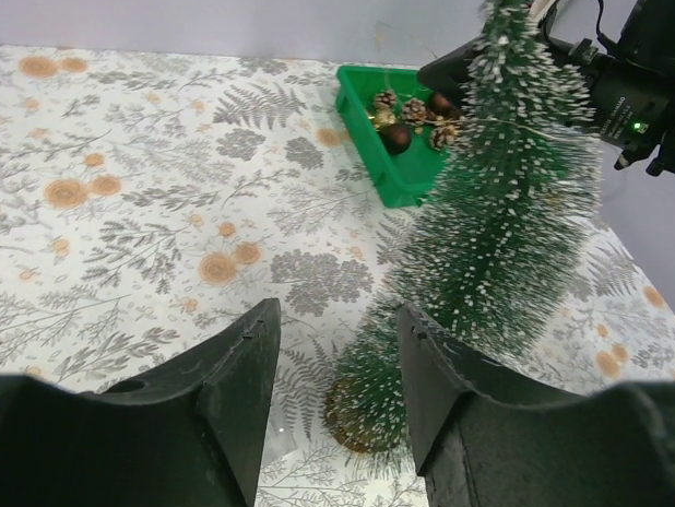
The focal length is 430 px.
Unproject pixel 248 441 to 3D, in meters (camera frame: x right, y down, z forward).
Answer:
(-0.021, 0.044, 0.100)

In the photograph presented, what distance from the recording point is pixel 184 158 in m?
0.542

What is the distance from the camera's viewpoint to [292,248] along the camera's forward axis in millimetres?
528

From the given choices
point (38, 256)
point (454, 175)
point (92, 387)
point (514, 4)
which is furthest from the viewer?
point (38, 256)

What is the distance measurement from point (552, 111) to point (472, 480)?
17.0 cm

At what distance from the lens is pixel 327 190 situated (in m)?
0.598

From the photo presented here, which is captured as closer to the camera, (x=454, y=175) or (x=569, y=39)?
(x=454, y=175)

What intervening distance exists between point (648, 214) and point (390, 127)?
514 mm

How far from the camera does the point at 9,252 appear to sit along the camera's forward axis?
16.32 inches

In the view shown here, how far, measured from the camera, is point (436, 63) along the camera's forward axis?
399mm

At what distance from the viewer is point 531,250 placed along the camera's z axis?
22.9 centimetres

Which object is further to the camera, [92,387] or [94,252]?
[94,252]

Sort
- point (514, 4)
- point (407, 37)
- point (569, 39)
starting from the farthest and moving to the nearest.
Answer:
point (569, 39), point (407, 37), point (514, 4)

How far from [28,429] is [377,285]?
1.688 ft

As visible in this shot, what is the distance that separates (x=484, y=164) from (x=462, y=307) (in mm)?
90

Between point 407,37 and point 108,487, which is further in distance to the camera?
point 407,37

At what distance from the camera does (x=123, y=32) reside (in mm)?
581

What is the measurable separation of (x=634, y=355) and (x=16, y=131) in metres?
0.884

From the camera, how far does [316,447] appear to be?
0.418m

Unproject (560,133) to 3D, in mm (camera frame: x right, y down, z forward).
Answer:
(101, -54, 190)

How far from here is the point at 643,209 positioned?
77.1 centimetres

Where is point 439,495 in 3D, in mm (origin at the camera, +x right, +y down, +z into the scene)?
(21, 50, 86)

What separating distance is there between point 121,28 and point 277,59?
0.777 ft
